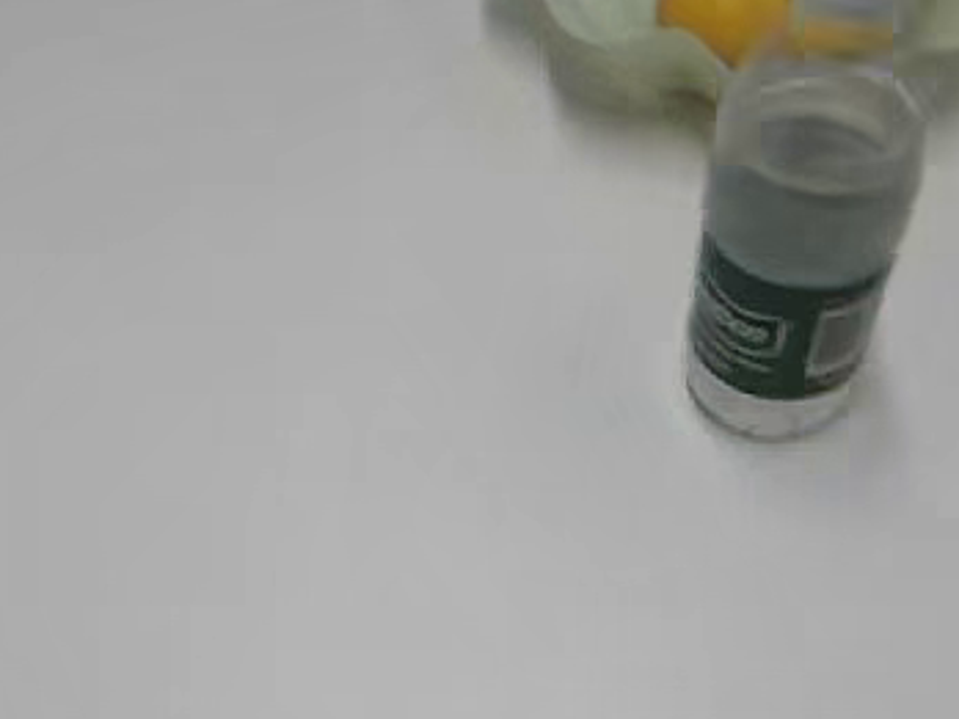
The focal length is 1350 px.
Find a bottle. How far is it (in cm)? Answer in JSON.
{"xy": [814, 169], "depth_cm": 34.6}
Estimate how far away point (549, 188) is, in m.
0.496
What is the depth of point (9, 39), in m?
0.526
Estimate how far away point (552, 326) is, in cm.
46.1
